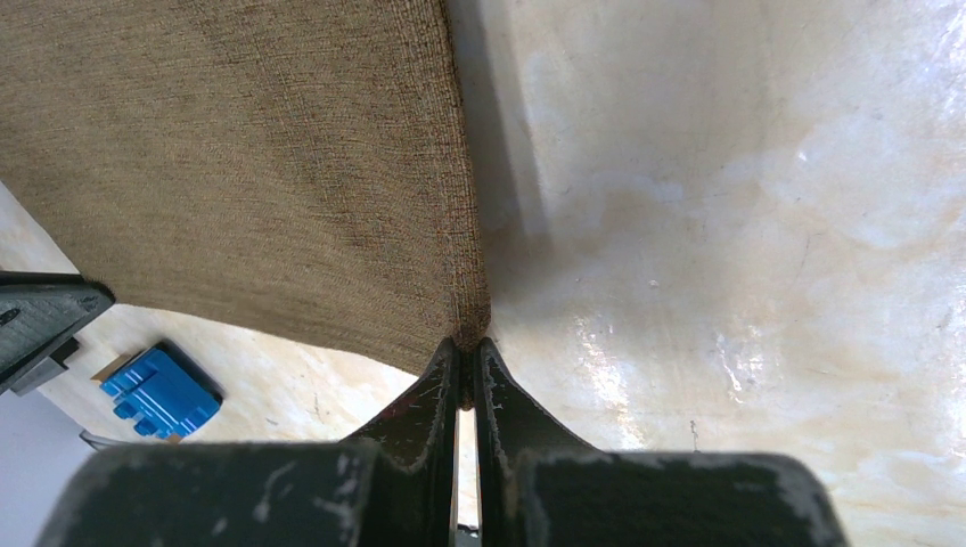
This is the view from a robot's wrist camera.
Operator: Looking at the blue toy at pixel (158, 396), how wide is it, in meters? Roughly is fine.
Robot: ~0.06 meters
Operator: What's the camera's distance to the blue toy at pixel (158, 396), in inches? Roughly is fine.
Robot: ~12 inches
